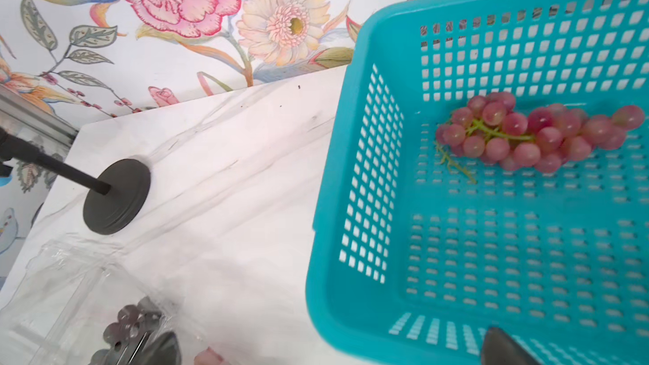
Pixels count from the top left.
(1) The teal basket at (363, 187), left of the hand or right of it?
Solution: right
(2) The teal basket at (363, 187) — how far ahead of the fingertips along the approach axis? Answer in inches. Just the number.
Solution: 5.8
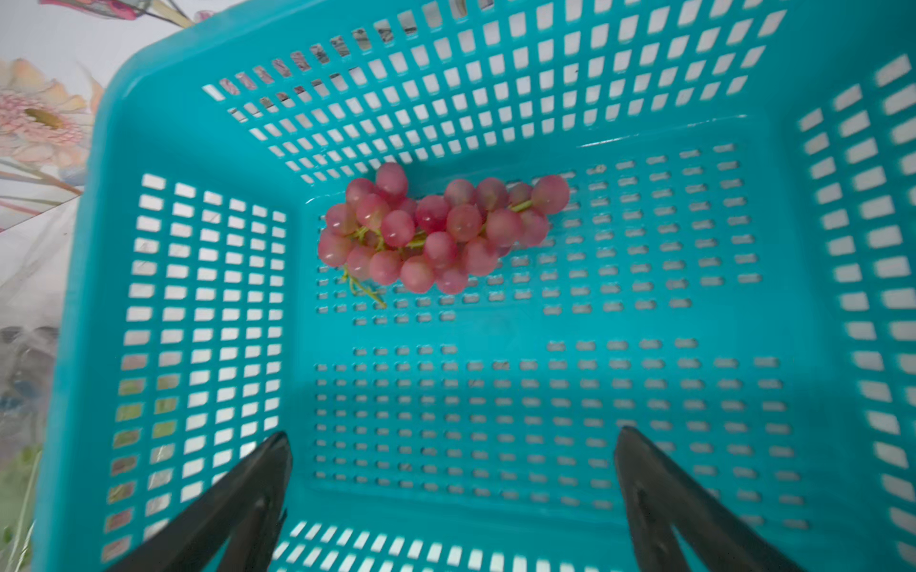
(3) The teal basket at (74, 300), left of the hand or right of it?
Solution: left
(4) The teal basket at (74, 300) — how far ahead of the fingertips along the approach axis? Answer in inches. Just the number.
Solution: 2.2
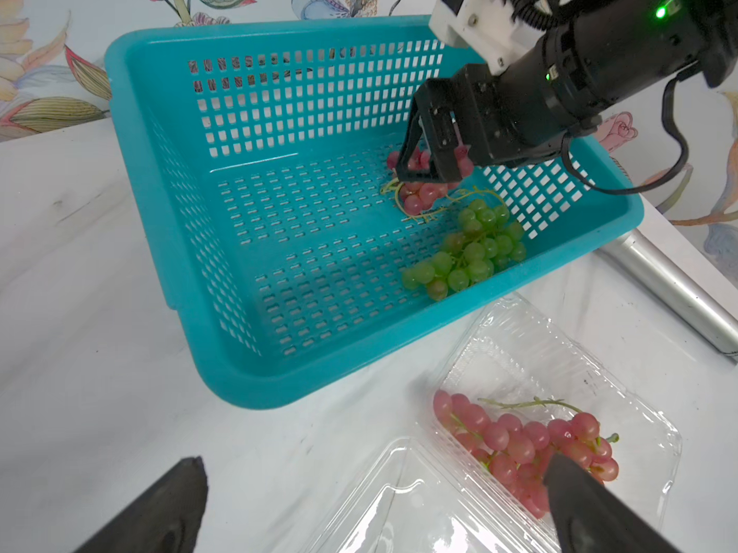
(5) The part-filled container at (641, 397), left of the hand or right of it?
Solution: right
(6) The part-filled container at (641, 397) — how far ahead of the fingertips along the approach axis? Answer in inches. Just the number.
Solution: 7.3
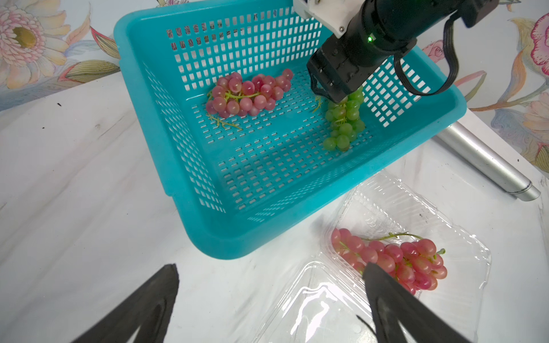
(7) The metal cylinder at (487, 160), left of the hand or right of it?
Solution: right
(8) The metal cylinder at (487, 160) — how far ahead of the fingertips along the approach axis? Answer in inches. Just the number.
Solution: 8.8
